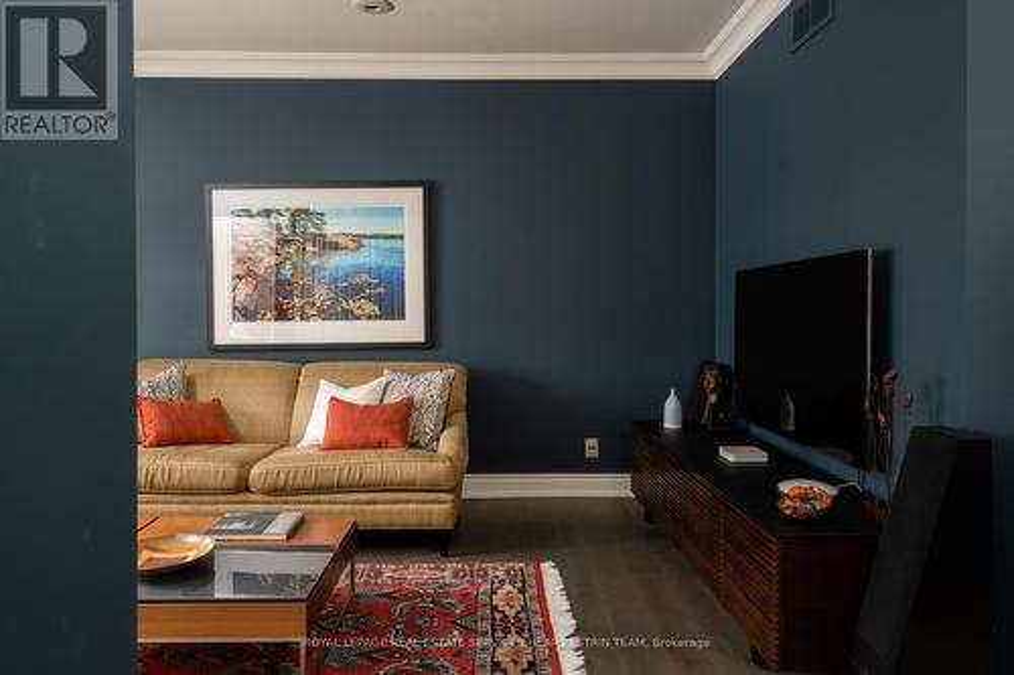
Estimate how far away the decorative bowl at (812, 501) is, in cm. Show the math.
Edges: (777, 493), (838, 493)
True span ≈ 19.3 cm
Span in pixels = 838 - 777 = 61 px
Focal length ≈ 810 px
Distance = focal length × true span / span in pixels = 810 × 19.3 / 61 = 256.3 cm
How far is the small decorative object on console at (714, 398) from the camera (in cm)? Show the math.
Edges: (714, 361), (711, 427)
True span ≈ 37.3 cm
Span in pixels = √((714 - 711)² + (427 - 361)²) = 66 px
Distance = focal length × true span / span in pixels = 810 × 37.3 / 66 = 457.8 cm
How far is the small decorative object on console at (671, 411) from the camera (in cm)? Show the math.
Edges: (672, 388), (672, 430)
True span ≈ 23.5 cm
Span in pixels = 430 - 388 = 42 px
Distance = focal length × true span / span in pixels = 810 × 23.5 / 42 = 453.2 cm
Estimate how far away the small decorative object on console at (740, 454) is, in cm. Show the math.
Edges: (718, 454), (768, 454)
True span ≈ 21.9 cm
Span in pixels = 768 - 718 = 50 px
Distance = focal length × true span / span in pixels = 810 × 21.9 / 50 = 354.8 cm
